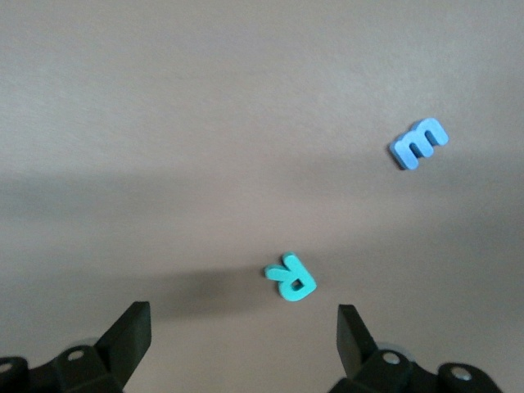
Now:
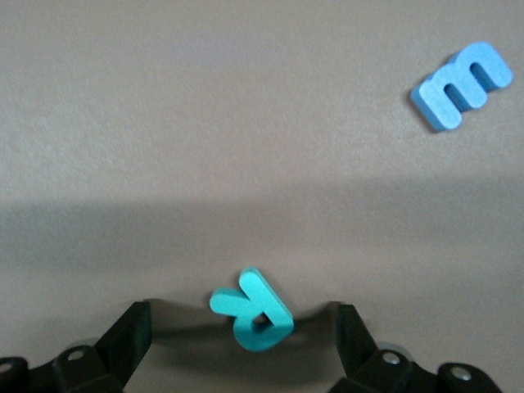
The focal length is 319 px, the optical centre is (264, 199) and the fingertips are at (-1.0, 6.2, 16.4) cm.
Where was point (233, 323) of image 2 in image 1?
[280, 285]
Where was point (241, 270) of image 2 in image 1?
[283, 253]
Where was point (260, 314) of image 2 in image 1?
[296, 280]
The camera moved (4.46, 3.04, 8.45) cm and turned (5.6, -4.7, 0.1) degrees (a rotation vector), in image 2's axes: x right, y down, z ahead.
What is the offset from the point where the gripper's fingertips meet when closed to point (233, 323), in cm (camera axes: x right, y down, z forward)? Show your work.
Same point in image 1: (280, 285)
Lens distortion: small
With the camera's turn undone = (280, 285) rotated by (-5.6, 4.7, -0.1) degrees = (308, 320)
Parallax in x = 308 - 233 = 75 px
Pixels from centre = 308 - 264 = 44 px
Depth = (focal length × move right - pixels from centre × move ahead) / parallax = (319 × 4.46 - 44 × 8.45) / 75 = (1422.74 - 371.8) / 75 = 1050.94 / 75 = 14.0 cm
Right of the camera = (x - centre x) × depth / focal length = (233 - 264) × 14.0 / 319 = -1.4 cm
Down from the camera = (y - centre y) × depth / focal length = (323 - 199) × 14.0 / 319 = 5.4 cm
From the fingertips = (right, down, depth) - fingertips = (-1.4, 5.4, 14.0) - (-1.0, 6.2, 16.4) = (-0.4, -0.8, -2.4) cm
Between the fingers? yes
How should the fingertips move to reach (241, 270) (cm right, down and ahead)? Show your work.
Same point in image 1: (283, 253)
Lens distortion: small
With the camera's turn undone = (283, 253) rotated by (-5.6, 4.7, -0.1) degrees = (310, 286)
Parallax in x = 310 - 241 = 69 px
Pixels from centre = 310 - 264 = 46 px
Depth = (focal length × move right - pixels from centre × move ahead) / parallax = (319 × 4.46 - 46 × 8.45) / 69 = (1422.74 - 388.7) / 69 = 1034.04 / 69 = 15.0 cm
Right of the camera = (x - centre x) × depth / focal length = (241 - 264) × 15.0 / 319 = -1.1 cm
Down from the camera = (y - centre y) × depth / focal length = (270 - 199) × 15.0 / 319 = 3.3 cm
From the fingertips = (right, down, depth) - fingertips = (-1.1, 3.3, 15.0) - (-1.0, 6.2, 16.4) = (-0.1, -2.9, -1.4) cm
Between the fingers? no
